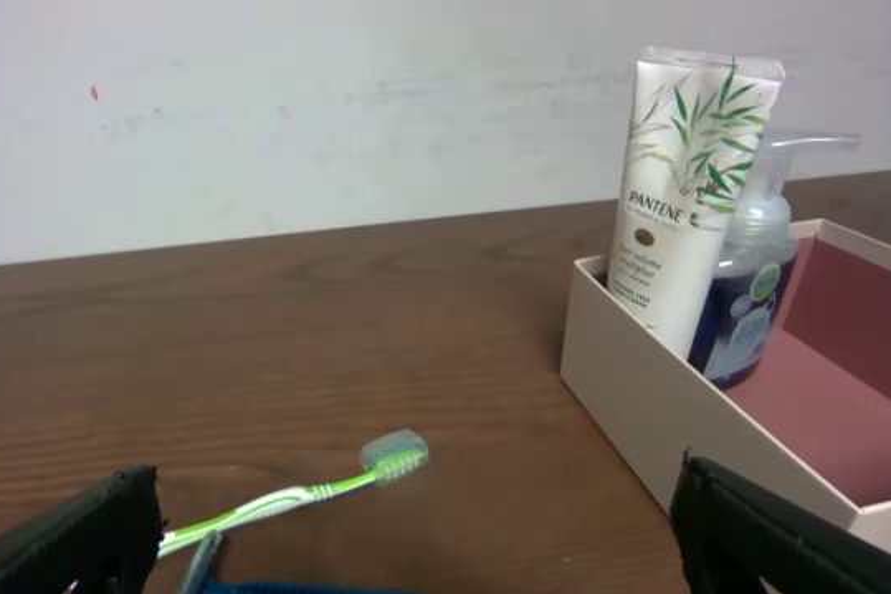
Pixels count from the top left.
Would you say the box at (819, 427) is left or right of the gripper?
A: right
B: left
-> A
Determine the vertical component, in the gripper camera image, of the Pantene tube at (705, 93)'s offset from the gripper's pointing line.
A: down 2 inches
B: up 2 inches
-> B
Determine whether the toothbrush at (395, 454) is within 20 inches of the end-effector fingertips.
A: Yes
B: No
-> A
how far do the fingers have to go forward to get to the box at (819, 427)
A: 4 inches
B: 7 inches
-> B
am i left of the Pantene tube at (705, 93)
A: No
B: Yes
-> B
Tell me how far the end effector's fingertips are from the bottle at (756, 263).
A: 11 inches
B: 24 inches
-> A
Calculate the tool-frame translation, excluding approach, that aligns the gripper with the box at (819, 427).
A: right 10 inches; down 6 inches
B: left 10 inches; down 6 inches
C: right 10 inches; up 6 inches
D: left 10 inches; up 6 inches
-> A
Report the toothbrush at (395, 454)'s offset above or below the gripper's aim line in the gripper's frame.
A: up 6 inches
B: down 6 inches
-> B
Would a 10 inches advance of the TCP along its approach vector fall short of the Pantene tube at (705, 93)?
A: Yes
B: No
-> B
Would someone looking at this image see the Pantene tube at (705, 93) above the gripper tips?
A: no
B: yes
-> B
